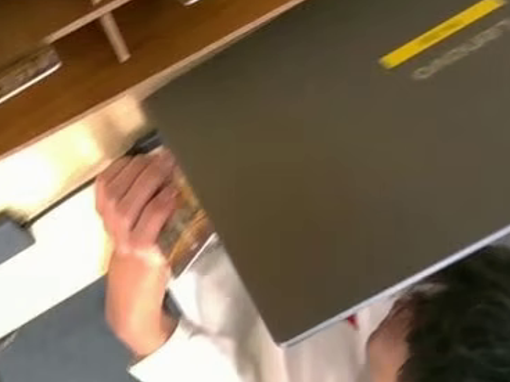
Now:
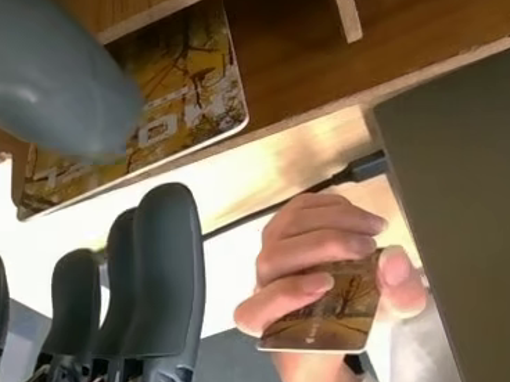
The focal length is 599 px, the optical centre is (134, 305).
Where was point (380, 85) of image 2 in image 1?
[142, 82]
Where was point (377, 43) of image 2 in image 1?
[136, 61]
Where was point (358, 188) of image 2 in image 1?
[150, 154]
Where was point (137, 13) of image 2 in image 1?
[9, 55]
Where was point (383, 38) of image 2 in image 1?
[139, 58]
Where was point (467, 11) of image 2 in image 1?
[175, 42]
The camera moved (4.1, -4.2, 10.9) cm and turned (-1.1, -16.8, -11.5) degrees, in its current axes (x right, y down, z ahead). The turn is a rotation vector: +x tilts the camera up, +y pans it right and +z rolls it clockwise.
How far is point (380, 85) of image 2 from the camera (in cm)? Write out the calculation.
Match in image 1: (142, 82)
Lens distortion: small
Without the rotation = (142, 82) rotated by (1.1, 16.8, 11.5) degrees = (373, 80)
Shift in x = 373 - 380 = -7 px, too small to triangulate
Estimated depth ~ 13.0 cm
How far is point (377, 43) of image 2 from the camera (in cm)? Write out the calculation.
Match in image 1: (136, 61)
Lens distortion: small
Without the rotation = (136, 61) rotated by (1.1, 16.8, 11.5) degrees = (371, 57)
Shift in y = 57 - 43 = 14 px
Pixels from centre = 57 - 305 = -248 px
Depth = (focal length * move down - pixels from centre * move ahead) / shift = (599 * (-4.2) - (-248) * 10.9) / 14 = (-2515.8 - (-2703.2)) / 14 = 187.4 / 14 = 13.4 cm
